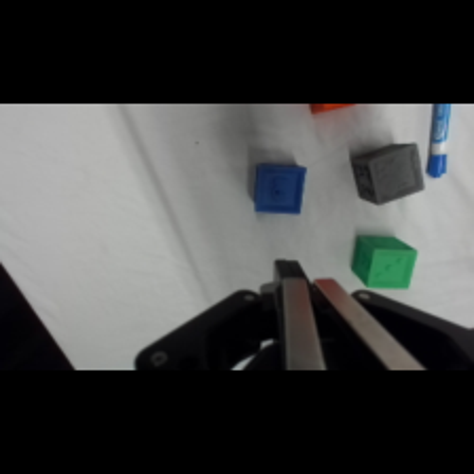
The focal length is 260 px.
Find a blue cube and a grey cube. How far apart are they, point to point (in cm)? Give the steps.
Blue cube: at (280, 187), depth ≈ 30.3 cm
Grey cube: at (388, 172), depth ≈ 29.6 cm
Gap in the image plane ≈ 12.5 cm
Depth gap = 30.3 - 29.6 = 0.7 cm
Total distance = sqrt(gap in the image plane^2 + depth gap^2) = sqrt(12.5^2 + 0.7^2) = 12.5 cm
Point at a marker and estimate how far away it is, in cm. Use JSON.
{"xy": [439, 140], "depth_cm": 31.9}
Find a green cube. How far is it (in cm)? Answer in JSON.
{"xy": [384, 261], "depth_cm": 33.0}
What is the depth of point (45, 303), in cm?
41.8
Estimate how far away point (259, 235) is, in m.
0.373
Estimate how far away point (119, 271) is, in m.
0.397
